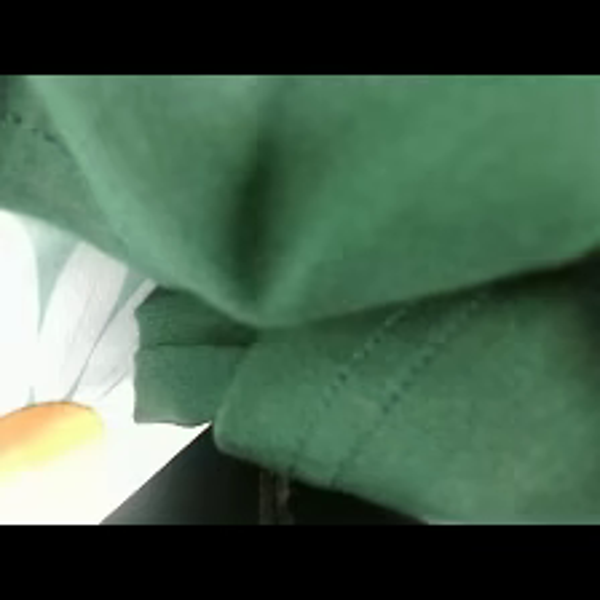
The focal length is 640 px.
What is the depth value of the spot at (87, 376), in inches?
5.1

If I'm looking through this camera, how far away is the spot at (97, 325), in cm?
12.4

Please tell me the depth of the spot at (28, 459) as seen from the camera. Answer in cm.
13.2

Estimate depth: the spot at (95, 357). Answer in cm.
12.9

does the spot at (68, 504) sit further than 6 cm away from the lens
yep

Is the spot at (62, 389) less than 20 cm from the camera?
yep

